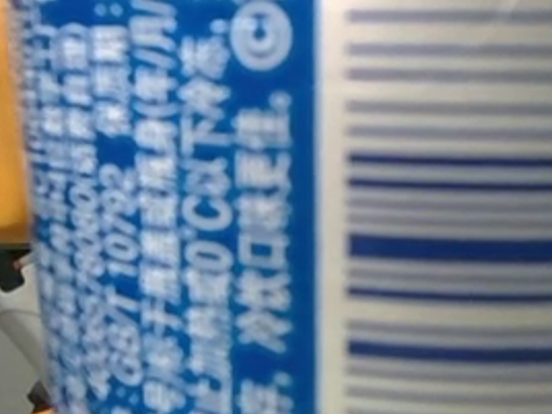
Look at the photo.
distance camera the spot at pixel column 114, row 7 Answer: around 0.049 metres
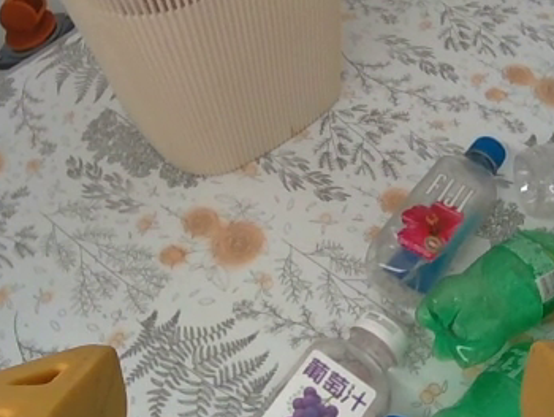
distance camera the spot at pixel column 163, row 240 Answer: around 0.554 metres
